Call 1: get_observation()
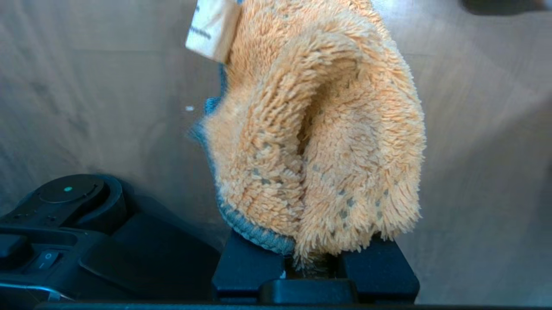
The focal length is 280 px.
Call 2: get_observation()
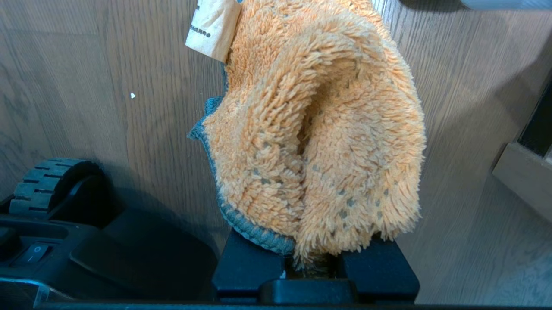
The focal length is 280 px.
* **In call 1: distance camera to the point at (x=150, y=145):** 46.6 cm
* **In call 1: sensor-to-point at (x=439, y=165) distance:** 46.3 cm
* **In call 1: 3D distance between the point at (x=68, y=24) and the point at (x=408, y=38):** 47.0 cm
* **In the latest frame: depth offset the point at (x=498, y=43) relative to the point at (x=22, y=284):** 11.1 cm
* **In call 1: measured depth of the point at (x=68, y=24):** 38.5 cm
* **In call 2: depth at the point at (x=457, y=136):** 42.5 cm
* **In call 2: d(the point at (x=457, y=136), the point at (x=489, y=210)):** 17.2 cm
